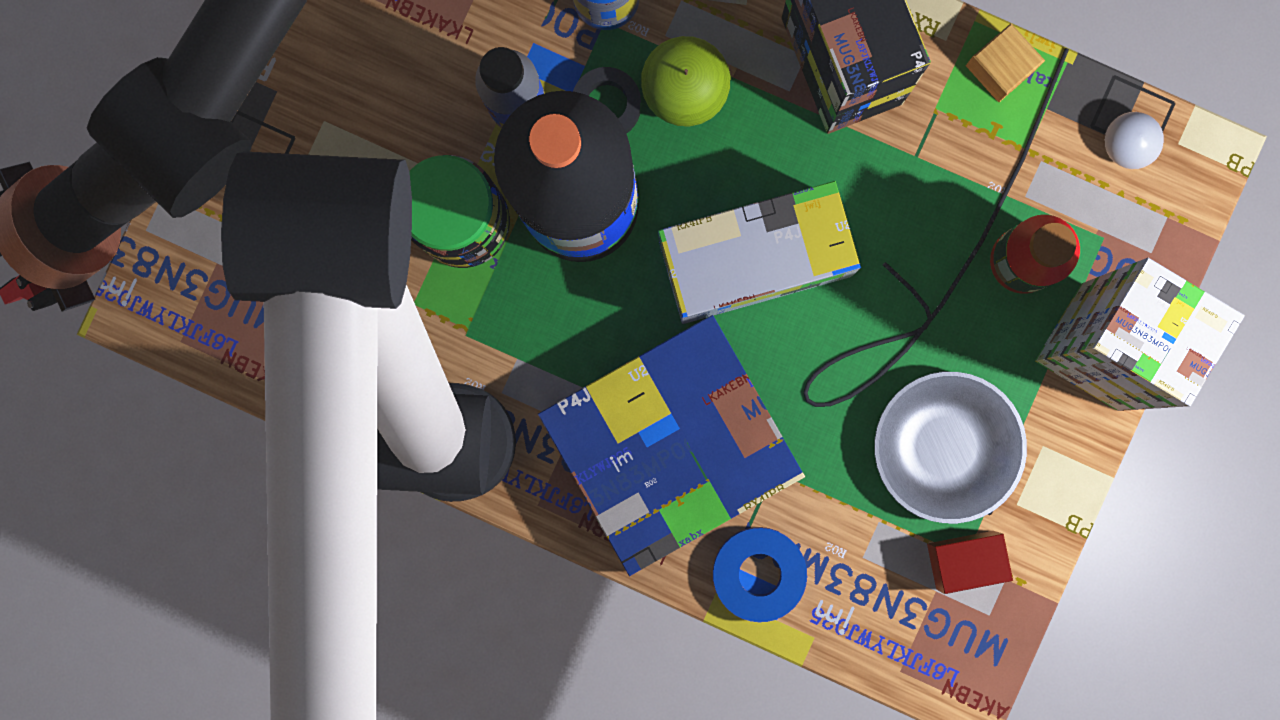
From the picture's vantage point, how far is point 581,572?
2036mm

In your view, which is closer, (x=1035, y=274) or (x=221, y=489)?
(x=1035, y=274)

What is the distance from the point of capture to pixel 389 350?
96.1 centimetres

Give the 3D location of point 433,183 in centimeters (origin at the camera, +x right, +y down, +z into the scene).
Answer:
(-14.5, -12.4, 130.9)

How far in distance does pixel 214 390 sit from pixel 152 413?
662 mm

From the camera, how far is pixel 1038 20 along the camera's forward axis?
80.82 inches

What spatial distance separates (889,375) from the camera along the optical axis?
4.648 ft

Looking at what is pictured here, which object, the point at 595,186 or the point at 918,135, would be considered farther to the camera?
the point at 918,135

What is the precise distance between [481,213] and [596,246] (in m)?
0.088

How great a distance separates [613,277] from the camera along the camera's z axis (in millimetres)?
1424

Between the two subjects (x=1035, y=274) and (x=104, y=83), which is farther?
(x=104, y=83)

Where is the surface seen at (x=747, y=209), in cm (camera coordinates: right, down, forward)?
(7.8, -10.9, 134.8)

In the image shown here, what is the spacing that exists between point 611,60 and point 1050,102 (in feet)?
1.104

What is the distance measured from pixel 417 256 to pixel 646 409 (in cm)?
21.8

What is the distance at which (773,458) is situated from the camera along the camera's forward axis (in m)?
1.364

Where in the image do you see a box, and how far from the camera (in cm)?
(758, 252), 134.6 cm

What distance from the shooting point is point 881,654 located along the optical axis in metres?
1.408

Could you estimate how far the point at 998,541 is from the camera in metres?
1.365
